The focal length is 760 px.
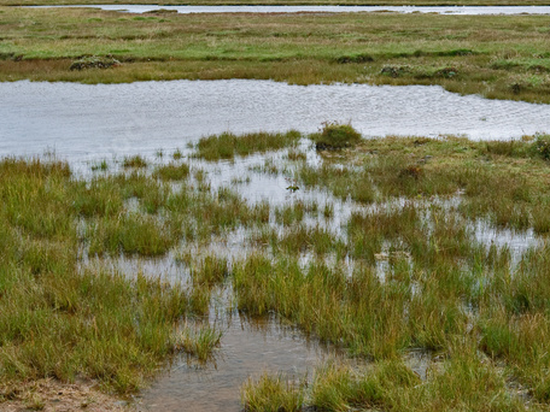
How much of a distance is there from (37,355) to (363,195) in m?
8.83

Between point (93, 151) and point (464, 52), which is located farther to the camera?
point (464, 52)

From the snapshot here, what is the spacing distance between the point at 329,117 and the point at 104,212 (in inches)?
558

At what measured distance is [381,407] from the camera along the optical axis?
24.4 feet

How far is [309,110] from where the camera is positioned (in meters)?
29.4

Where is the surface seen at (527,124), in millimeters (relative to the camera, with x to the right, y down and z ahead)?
(8505, -2748, 24832)

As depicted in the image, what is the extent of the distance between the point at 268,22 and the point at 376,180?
62.5 meters

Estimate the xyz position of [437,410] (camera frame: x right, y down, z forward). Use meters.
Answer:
(1.56, 1.96, 7.09)

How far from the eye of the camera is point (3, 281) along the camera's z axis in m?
11.1

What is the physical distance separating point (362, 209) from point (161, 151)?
8287 millimetres

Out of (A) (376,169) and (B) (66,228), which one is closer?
(B) (66,228)

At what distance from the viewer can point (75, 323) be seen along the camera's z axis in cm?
949

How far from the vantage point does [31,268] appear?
38.6 feet

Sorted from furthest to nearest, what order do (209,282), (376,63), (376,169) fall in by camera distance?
(376,63) > (376,169) > (209,282)

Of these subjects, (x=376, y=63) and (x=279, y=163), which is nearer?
(x=279, y=163)

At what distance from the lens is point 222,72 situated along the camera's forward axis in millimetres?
40653

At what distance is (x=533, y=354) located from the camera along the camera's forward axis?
320 inches

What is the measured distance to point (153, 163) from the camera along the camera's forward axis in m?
20.0

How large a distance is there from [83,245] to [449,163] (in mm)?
9519

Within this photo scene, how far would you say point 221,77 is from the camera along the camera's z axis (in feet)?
130

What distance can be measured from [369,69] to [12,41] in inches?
1113

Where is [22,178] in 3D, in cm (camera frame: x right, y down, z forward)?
(-527, -56, 1654)

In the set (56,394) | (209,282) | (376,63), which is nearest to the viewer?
(56,394)
